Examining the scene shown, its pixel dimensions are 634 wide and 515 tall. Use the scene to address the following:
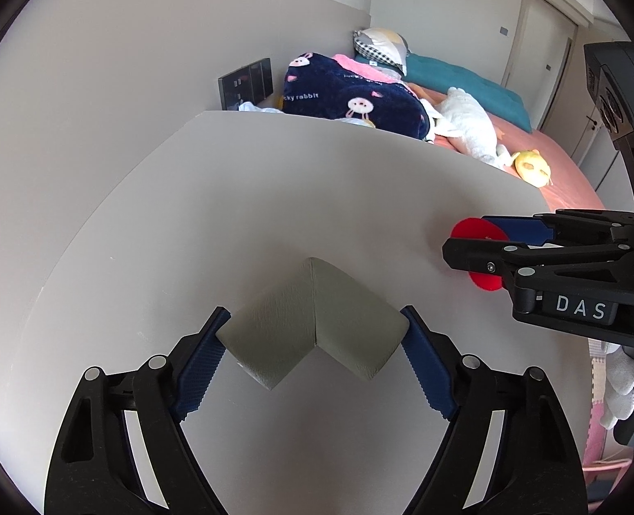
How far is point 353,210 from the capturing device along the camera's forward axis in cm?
18.5

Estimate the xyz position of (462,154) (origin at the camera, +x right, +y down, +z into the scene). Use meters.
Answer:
(0.178, -0.124, 0.254)

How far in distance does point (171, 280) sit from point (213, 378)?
70 millimetres

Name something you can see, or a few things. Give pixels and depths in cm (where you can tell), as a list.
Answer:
- heart (475, 229): 13.2 cm
- pale grey table (274, 187): 19.6 cm
- grey foam corner guard (315, 322): 9.8 cm
- white plush toy (470, 117): 72.3 cm
- navy rabbit-print blanket (347, 101): 39.4 cm
- bed (560, 170)

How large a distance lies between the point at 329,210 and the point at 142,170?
0.208 metres

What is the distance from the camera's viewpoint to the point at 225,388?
110 mm

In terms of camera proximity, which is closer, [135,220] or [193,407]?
[193,407]

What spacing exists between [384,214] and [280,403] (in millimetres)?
146

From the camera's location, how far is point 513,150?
888 mm

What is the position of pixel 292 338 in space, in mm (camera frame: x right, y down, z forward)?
(-9, 32, 95)

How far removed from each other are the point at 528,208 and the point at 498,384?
0.253m

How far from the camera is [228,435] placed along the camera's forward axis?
0.096 m

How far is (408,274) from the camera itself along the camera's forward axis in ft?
0.508

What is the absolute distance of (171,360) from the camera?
74mm

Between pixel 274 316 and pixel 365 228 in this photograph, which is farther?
pixel 365 228

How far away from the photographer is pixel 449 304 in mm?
143

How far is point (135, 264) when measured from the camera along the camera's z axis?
0.483ft

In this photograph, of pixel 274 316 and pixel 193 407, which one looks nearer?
pixel 193 407
